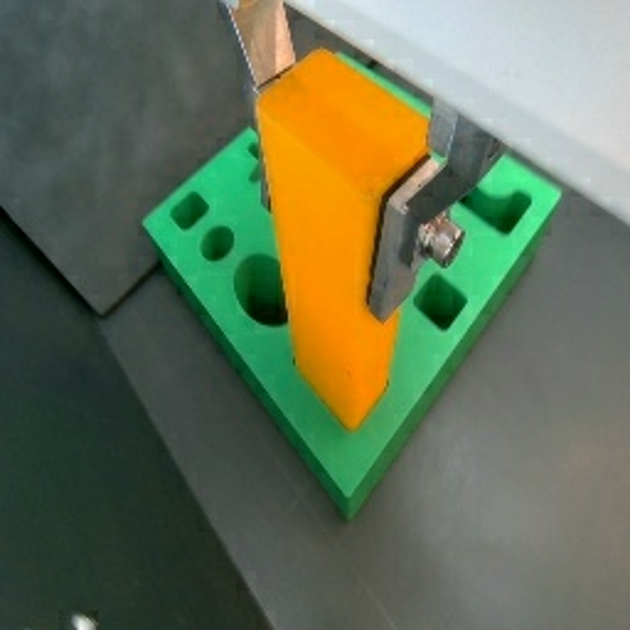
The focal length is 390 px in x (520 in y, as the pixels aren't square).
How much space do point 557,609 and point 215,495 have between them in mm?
215

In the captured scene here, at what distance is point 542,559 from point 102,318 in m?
0.359

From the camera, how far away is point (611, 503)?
23.9 cm

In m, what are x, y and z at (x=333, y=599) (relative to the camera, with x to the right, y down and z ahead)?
(0.016, 0.129, 0.233)

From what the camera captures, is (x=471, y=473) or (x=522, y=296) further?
(x=522, y=296)

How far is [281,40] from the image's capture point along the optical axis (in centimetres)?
13.4

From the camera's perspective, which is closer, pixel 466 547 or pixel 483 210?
pixel 466 547

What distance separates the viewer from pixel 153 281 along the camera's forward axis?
35.0 cm

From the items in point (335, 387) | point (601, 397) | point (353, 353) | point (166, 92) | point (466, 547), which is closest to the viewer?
point (353, 353)

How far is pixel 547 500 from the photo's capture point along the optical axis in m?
0.243

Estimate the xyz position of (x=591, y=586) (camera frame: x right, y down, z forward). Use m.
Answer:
(0.166, 0.118, 0.223)

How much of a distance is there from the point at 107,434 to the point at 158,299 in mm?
128

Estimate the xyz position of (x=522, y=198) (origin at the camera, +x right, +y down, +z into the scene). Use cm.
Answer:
(16.5, -6.9, 29.3)

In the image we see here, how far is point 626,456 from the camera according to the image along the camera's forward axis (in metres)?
0.250

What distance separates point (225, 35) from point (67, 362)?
0.868 feet

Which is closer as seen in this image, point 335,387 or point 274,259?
point 335,387

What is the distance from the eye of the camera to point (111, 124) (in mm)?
326

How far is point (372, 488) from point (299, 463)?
5.2 centimetres

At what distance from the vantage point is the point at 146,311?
1.106 ft

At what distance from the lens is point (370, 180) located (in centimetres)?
10.9

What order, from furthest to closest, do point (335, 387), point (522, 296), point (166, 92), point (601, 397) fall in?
point (166, 92)
point (522, 296)
point (601, 397)
point (335, 387)

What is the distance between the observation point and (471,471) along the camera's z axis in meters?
0.255
